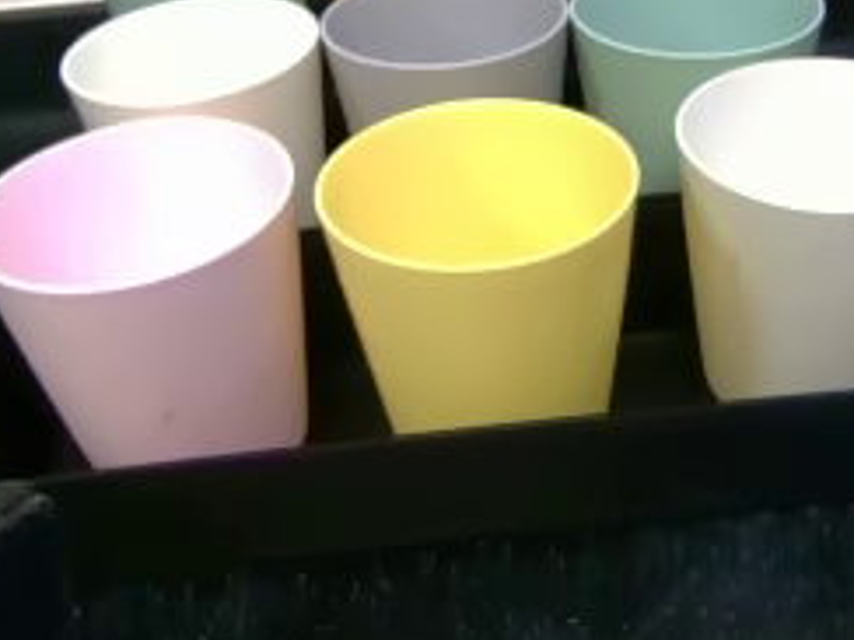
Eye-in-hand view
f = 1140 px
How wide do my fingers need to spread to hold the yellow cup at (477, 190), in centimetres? Around 6.2 cm
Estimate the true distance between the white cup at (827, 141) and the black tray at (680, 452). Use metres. Around 0.090 m
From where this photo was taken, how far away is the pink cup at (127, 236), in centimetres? Around 29.0 cm
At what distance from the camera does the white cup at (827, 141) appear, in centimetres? Around 29.5 cm
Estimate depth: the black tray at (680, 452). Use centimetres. Around 27.0 cm
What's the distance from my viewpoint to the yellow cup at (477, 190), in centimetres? Around 29.6 cm
